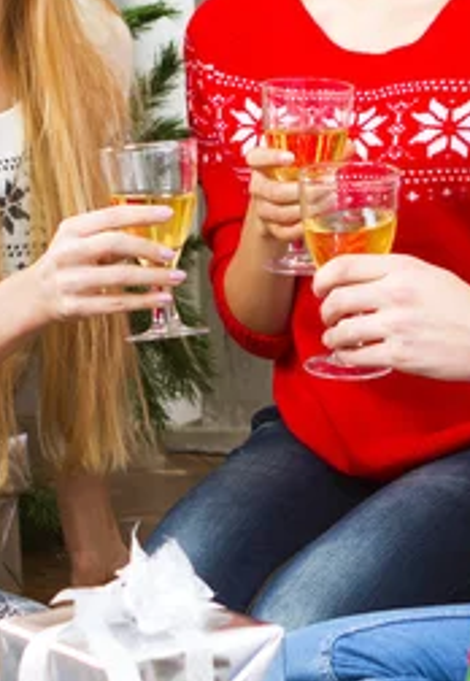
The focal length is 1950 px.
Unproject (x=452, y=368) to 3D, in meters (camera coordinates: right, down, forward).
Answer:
(0.20, 0.03, 1.81)

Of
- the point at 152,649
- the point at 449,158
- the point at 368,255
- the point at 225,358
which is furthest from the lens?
the point at 225,358

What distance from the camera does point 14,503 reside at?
2.48m

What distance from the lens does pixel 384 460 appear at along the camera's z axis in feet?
7.60

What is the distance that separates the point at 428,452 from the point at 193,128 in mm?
533

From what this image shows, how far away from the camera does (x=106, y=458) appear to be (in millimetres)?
2438

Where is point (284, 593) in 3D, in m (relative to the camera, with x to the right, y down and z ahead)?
(0.06, 0.28, 2.15)

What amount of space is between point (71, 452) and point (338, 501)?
1.12 feet

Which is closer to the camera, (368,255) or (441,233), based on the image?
(368,255)

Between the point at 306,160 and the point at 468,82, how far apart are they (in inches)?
12.7

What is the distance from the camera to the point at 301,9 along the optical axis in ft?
7.80

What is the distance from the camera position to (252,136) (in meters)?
2.38

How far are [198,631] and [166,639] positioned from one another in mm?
30

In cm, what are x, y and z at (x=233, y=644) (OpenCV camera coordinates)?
(0, 23, 149)

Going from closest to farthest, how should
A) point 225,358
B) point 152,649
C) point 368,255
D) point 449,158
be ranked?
point 152,649 → point 368,255 → point 449,158 → point 225,358

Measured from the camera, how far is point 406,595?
84.4 inches

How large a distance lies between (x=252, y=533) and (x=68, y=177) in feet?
1.57

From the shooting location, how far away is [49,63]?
2349 millimetres

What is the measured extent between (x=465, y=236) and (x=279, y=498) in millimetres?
383

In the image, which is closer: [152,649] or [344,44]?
[152,649]

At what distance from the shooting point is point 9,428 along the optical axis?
2362 mm

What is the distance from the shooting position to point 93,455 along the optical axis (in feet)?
7.94
